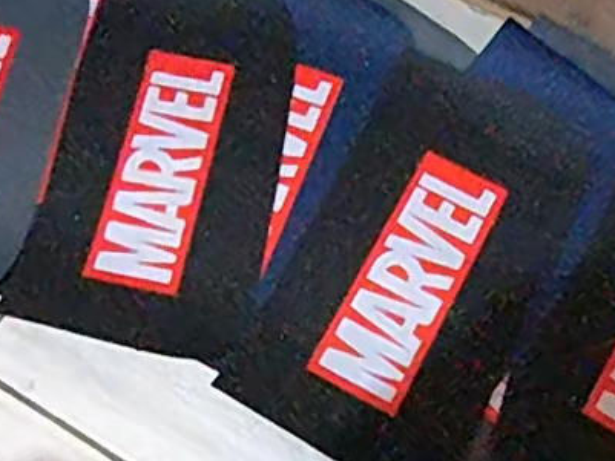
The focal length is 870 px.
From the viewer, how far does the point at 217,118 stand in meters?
0.596

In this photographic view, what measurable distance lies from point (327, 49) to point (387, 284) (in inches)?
6.86

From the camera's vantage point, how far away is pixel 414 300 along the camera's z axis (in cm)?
54.9

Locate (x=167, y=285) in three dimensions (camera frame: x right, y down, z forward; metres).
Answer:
(-0.088, 0.035, 0.546)

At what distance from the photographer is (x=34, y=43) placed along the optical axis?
1.978ft

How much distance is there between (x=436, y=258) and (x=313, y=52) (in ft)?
0.554

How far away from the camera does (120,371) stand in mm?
519

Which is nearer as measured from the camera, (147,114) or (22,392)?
(22,392)

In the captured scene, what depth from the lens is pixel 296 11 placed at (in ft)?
2.027

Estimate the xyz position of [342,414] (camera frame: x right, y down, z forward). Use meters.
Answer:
(0.021, 0.109, 0.518)

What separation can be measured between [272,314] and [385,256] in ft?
0.266

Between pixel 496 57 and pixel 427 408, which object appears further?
pixel 496 57

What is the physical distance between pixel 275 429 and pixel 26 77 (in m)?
0.297

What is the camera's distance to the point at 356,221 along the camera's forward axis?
22.24 inches

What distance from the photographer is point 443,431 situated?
1.692 feet

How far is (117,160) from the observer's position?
572 millimetres

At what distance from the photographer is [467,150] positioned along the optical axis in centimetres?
58.1

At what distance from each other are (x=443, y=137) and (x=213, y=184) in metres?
0.156

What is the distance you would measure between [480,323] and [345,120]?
0.537 ft

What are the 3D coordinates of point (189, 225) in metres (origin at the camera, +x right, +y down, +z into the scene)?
(-0.076, -0.003, 0.562)
